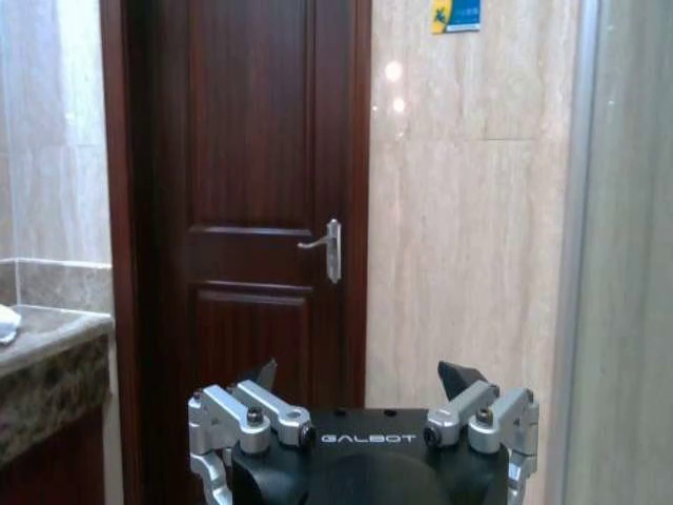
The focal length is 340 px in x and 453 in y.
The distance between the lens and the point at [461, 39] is 86.6 cm.
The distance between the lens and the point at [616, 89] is 77.7 cm.
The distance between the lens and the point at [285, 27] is 101.7 cm.
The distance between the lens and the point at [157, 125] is 111.3 cm.
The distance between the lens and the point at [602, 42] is 78.9 cm.
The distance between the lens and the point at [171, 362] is 117.1 cm.
